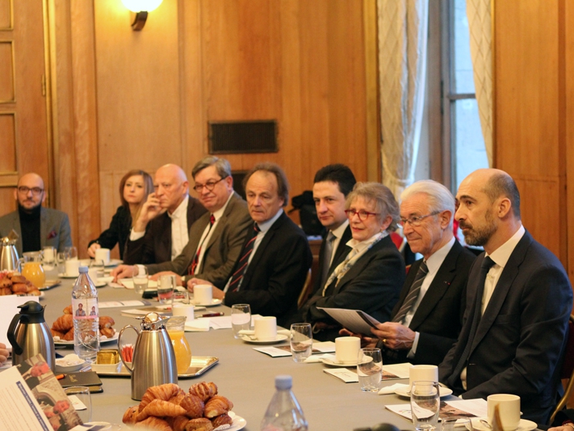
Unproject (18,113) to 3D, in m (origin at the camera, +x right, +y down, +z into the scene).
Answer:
(-2.27, -0.86, 6.87)

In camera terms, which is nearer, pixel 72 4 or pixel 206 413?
pixel 206 413

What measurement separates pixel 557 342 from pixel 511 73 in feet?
8.06

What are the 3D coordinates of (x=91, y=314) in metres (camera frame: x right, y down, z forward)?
(-0.68, 0.35, 2.83)

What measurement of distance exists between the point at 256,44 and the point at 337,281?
3.62 metres

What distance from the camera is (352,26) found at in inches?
271

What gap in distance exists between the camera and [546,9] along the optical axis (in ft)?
14.4

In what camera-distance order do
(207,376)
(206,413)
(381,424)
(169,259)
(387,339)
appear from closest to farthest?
(381,424)
(206,413)
(207,376)
(387,339)
(169,259)

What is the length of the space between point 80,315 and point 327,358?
2.91ft

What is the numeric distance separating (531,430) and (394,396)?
0.41 metres

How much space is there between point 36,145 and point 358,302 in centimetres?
416

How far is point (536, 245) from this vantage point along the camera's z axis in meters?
2.83

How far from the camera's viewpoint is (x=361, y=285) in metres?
3.74

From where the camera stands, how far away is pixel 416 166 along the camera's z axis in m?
6.47

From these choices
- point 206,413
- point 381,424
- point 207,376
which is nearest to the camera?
point 381,424

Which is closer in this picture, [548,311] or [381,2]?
[548,311]

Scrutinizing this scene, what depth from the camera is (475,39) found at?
5.11 metres

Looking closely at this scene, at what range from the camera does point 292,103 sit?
7145 mm

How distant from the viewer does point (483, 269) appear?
2.95 metres

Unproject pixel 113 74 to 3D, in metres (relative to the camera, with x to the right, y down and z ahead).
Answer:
(-1.46, -1.18, 6.85)

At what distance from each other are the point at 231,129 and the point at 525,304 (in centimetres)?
463

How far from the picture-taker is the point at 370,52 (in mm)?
6716

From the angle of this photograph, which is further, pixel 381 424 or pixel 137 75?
pixel 137 75
